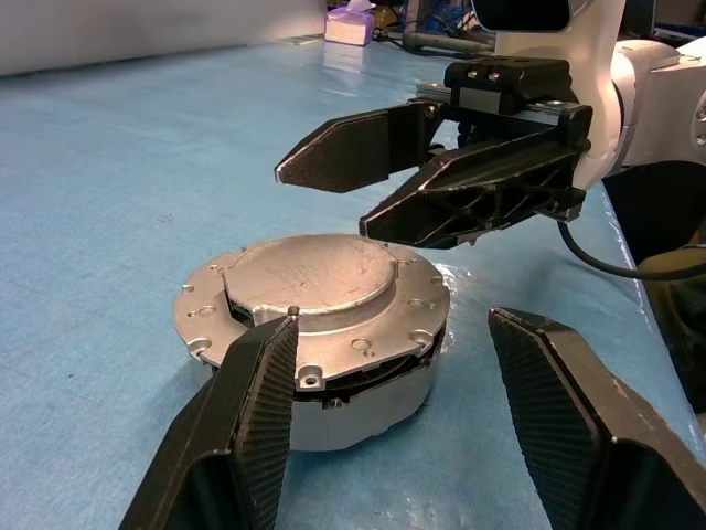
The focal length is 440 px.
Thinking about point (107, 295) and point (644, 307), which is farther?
point (644, 307)

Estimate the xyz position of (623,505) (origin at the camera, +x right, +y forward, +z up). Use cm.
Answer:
(4.0, 6.4, -3.6)

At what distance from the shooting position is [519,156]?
13.9 cm

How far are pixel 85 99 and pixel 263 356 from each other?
1.446ft

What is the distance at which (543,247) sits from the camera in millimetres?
266

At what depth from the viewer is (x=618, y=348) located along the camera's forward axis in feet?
0.645

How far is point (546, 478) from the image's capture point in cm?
7.7

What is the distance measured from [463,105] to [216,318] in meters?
0.115

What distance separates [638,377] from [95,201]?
0.294 m

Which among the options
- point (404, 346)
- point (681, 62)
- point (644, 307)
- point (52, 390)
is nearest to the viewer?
point (404, 346)

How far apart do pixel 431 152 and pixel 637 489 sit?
0.142 meters

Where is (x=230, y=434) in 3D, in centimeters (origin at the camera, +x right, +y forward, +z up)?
(-1.8, 6.4, -2.5)

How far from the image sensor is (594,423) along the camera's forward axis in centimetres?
6.5

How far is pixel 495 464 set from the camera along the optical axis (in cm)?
14.1

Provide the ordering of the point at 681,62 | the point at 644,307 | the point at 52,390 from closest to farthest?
the point at 52,390 → the point at 681,62 → the point at 644,307

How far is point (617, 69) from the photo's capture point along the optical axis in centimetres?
17.0

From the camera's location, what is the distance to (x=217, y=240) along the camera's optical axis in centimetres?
23.5

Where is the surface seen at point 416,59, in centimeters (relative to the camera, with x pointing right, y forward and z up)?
(11.7, 81.8, 38.9)

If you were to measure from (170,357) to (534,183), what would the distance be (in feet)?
0.471

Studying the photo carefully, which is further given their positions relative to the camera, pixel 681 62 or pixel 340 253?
pixel 681 62

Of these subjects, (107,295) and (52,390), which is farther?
(107,295)

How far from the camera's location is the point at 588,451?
6.5 cm
